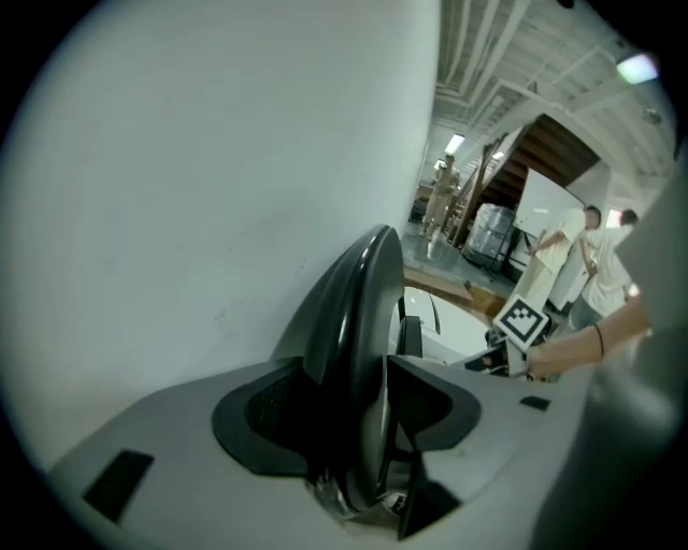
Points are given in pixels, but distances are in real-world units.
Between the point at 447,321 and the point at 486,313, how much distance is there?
155.3 cm

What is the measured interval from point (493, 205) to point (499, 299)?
164.7cm

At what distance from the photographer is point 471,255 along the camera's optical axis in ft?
7.93

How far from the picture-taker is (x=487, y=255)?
219.7 cm

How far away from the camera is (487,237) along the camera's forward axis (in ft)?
7.08

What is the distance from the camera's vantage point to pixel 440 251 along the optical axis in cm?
261.7

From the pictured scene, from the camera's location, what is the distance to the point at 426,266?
1.90 m

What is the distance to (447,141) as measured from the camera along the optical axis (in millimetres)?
2674

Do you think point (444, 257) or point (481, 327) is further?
point (444, 257)

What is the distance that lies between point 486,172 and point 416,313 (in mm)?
3739

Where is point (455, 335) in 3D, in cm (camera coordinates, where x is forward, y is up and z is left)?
(64.6, -27.4, -49.2)

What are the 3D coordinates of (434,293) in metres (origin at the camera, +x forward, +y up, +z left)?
(1.658, -0.193, -0.951)

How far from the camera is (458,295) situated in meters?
1.57

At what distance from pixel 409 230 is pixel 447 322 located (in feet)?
10.63

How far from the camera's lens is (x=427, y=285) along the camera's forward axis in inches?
65.11

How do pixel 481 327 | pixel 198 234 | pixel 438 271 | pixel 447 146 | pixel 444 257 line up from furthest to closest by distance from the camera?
pixel 447 146 → pixel 444 257 → pixel 438 271 → pixel 481 327 → pixel 198 234

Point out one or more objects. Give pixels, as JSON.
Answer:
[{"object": "backrest", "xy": [360, 313]}]

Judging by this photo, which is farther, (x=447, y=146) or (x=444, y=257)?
(x=447, y=146)
